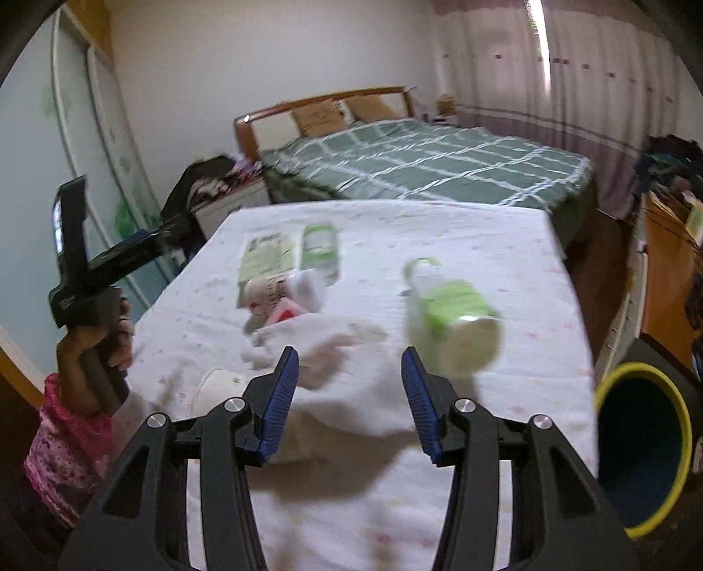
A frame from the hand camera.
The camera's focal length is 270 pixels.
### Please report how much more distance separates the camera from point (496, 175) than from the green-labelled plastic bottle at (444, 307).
The gap is 81.6cm.

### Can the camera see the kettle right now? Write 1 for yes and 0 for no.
0

